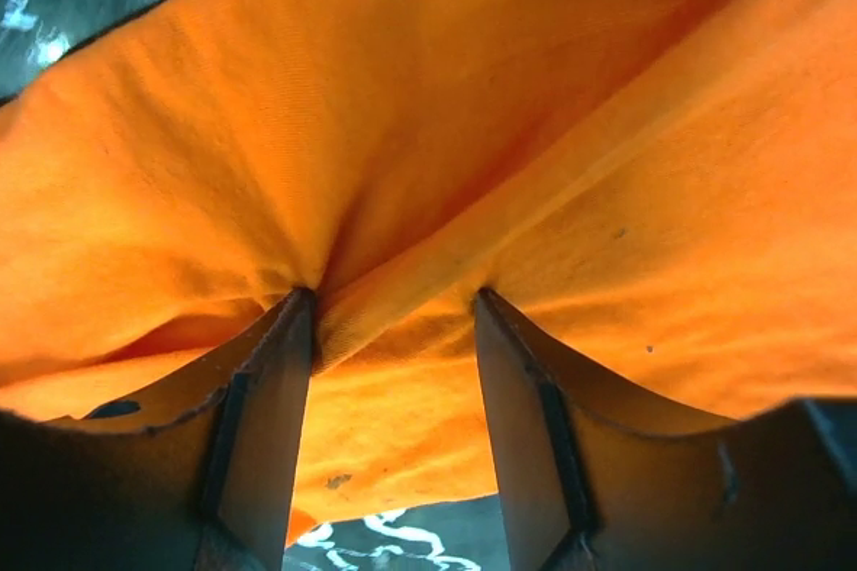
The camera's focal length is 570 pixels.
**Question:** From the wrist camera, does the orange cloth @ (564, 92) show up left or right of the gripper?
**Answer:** Going by the photo, right.

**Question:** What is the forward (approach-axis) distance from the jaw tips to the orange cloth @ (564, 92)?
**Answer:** Looks like 1.5 centimetres.

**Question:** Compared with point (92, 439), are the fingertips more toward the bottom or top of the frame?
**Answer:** The fingertips are nearer the top of the frame than point (92, 439).

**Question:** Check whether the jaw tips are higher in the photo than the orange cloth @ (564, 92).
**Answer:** No.

